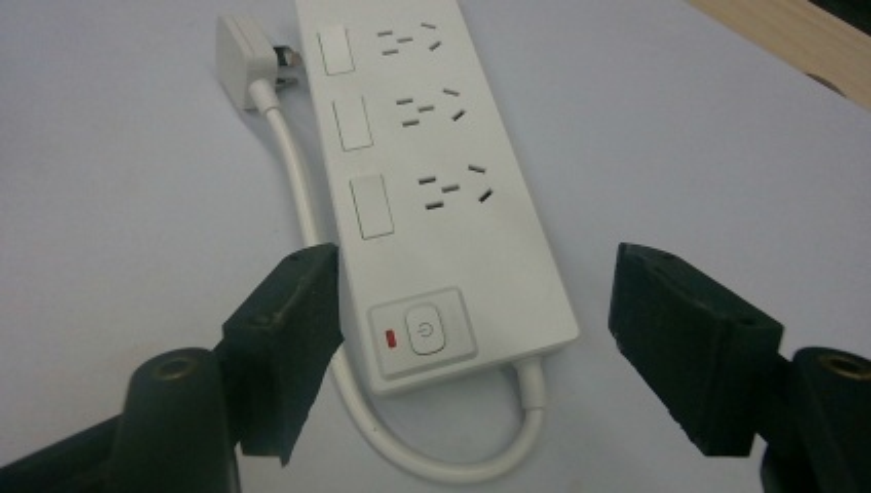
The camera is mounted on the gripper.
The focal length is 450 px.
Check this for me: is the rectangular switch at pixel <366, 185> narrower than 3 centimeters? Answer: Yep
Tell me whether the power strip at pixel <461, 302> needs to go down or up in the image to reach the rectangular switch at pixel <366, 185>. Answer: up
